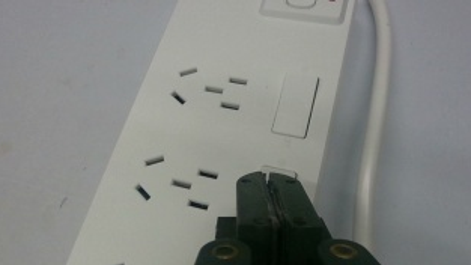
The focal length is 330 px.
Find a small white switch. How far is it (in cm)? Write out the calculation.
Pixel: (292, 121)
Opposite edges: (280, 100), (312, 107)
Apparent size = √((312 - 280)² + (107 - 100)²) = 33 px
Actual size ≈ 1.4 cm
Distance from the camera = focal length × actual size / apparent size = 330 × 1.4 / 33 = 14.0 cm
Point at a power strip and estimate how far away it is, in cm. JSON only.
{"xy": [232, 110], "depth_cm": 13.7}
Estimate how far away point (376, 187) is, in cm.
14.4
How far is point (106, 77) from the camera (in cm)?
18.1
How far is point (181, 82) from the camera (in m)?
0.145
